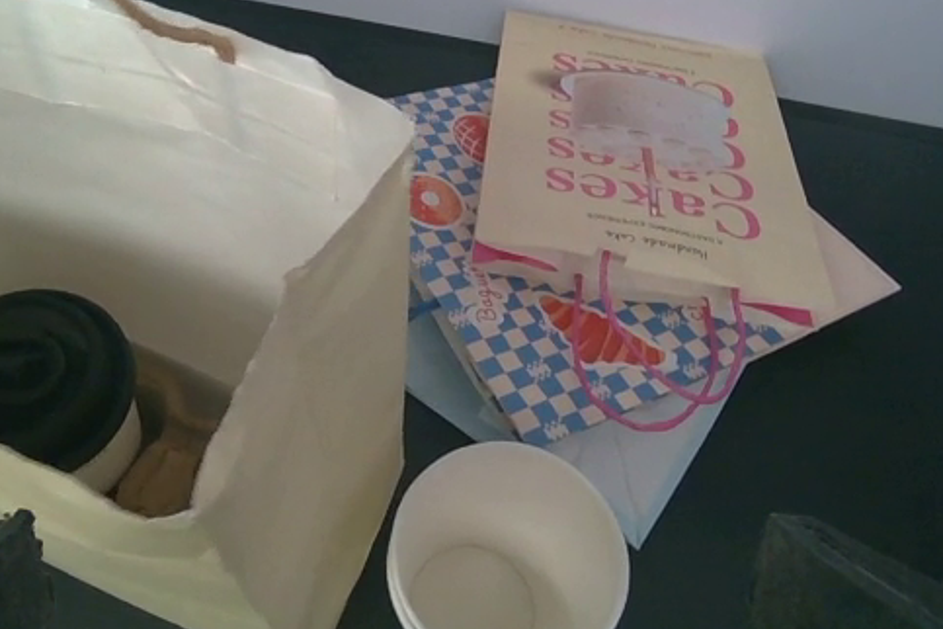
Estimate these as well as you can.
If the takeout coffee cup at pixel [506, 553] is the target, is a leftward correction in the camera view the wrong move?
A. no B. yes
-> B
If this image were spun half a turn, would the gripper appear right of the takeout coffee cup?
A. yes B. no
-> A
